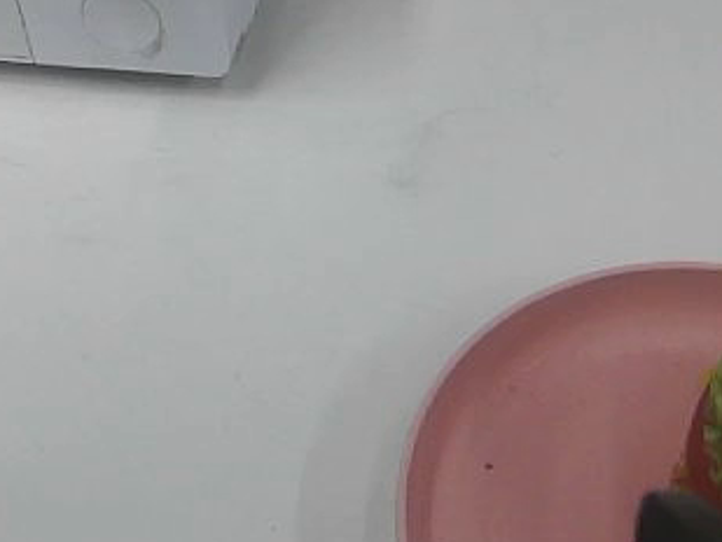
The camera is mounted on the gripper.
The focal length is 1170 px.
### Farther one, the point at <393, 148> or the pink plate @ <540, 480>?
Looks like the point at <393, 148>.

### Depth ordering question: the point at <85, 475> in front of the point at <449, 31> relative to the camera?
Yes

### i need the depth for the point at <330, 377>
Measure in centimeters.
Looks like 43.7 centimetres.

